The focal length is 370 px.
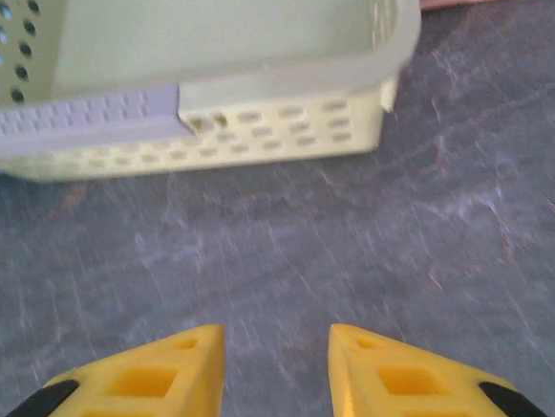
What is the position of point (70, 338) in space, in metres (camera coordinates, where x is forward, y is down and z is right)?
(0.192, 0.067, -0.107)

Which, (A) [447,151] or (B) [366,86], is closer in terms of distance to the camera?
(B) [366,86]

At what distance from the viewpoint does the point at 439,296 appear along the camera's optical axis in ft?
0.508

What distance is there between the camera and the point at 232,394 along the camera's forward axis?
167 mm

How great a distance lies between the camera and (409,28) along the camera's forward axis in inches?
3.75

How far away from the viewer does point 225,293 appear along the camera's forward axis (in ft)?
0.581

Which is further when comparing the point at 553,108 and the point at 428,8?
the point at 428,8

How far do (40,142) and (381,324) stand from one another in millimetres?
146

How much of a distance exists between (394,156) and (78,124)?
129 mm

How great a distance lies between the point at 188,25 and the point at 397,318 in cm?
19.0

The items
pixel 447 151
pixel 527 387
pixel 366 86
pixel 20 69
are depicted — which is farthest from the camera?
pixel 20 69

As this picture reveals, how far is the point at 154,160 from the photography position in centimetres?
17.6

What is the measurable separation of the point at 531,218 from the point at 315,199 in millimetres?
90

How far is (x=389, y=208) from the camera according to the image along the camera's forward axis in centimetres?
16.7

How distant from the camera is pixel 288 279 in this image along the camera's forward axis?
0.171 m

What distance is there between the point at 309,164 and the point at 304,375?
0.312 feet

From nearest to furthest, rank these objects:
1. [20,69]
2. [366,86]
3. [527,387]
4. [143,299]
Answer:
1. [366,86]
2. [527,387]
3. [143,299]
4. [20,69]

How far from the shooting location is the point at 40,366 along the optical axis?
0.193 meters

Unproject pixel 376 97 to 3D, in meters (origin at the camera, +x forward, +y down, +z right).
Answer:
(0.118, -0.035, 0.032)

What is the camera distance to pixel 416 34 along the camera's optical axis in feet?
0.310

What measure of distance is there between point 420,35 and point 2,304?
26.4 cm

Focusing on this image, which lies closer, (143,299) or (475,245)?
(475,245)

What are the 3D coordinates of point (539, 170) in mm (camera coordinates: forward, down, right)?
(155, -16, 110)
